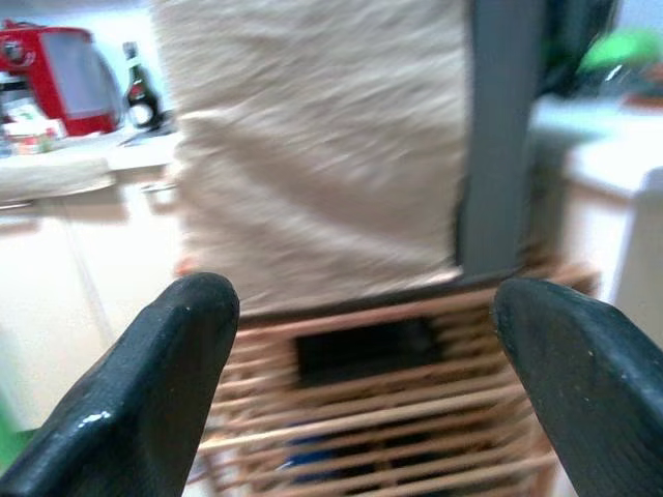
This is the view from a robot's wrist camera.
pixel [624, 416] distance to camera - 6 cm.
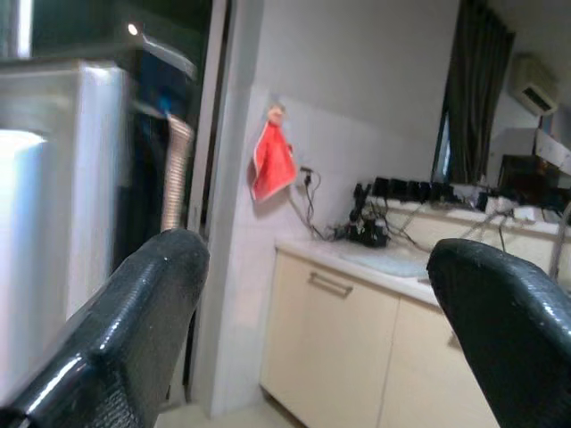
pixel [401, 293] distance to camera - 101 cm.
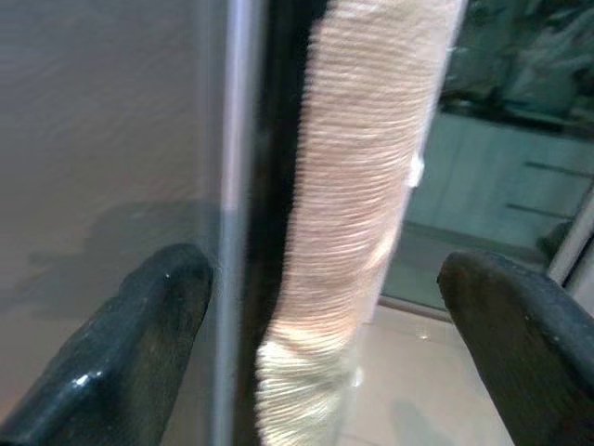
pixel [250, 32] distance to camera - 8 cm.
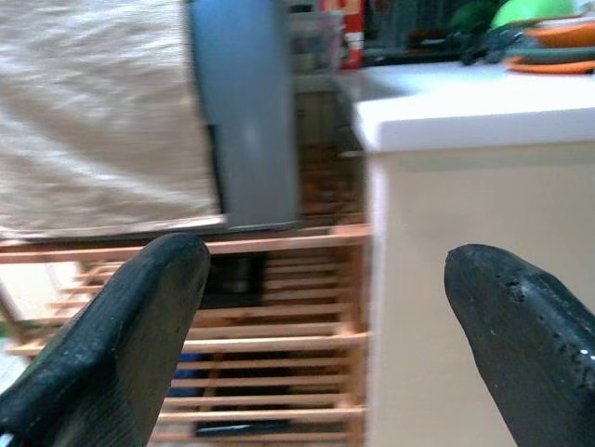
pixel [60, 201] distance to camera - 53 cm.
